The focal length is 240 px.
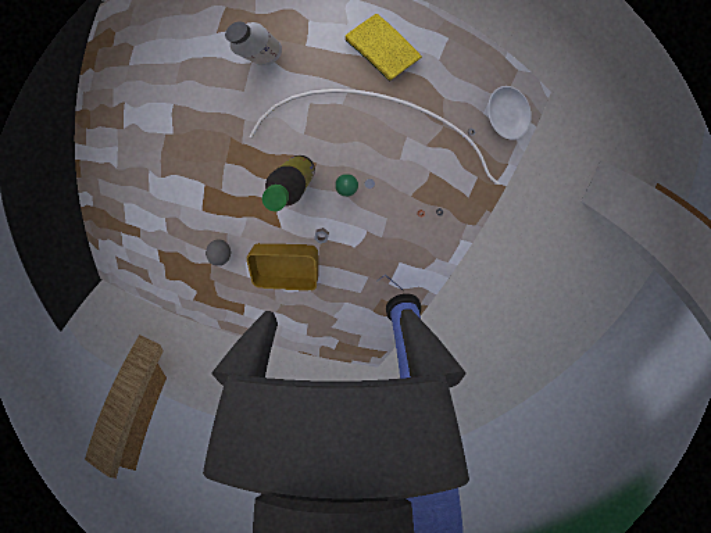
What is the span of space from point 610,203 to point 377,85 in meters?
1.541

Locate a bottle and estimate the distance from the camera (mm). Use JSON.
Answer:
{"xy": [288, 182], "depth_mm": 268}

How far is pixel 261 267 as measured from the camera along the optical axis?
499 mm

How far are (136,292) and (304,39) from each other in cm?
84.9

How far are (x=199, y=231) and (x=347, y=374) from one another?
1834 millimetres

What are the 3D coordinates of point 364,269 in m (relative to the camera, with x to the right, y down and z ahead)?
(0.020, 0.008, 0.514)

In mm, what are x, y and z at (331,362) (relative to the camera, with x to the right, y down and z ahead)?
(-199, 791, 1814)

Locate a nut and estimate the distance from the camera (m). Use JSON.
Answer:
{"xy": [321, 239], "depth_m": 0.459}

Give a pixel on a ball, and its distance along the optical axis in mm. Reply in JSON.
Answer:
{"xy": [346, 185], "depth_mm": 365}

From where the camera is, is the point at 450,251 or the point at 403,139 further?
the point at 450,251

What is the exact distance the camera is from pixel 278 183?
26.0 centimetres

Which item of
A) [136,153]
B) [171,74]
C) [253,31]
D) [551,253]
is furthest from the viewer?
[551,253]

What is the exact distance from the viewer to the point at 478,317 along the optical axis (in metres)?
1.549

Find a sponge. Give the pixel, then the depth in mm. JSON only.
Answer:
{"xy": [382, 46], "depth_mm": 242}

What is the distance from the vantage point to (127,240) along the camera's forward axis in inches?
17.18

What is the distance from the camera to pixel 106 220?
39.1cm

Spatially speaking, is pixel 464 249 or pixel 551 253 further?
pixel 551 253

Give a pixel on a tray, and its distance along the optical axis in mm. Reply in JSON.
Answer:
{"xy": [283, 267], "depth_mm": 500}

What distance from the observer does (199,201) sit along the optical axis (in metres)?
0.402

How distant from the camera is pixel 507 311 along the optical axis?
5.053 ft

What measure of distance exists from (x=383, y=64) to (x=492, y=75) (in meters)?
0.205

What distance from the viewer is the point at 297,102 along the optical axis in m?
0.312
